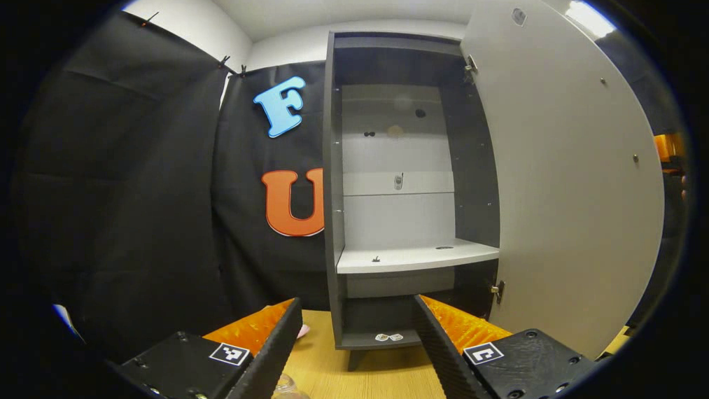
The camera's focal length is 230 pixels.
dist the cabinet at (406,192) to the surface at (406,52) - 45.3 centimetres
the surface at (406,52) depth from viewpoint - 44.0 centimetres
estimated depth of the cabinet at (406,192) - 64.8 centimetres
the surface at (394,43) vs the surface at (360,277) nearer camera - the surface at (394,43)
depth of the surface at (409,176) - 64.9 centimetres
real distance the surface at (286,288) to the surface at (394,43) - 101.8 centimetres
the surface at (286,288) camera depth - 82.2 centimetres
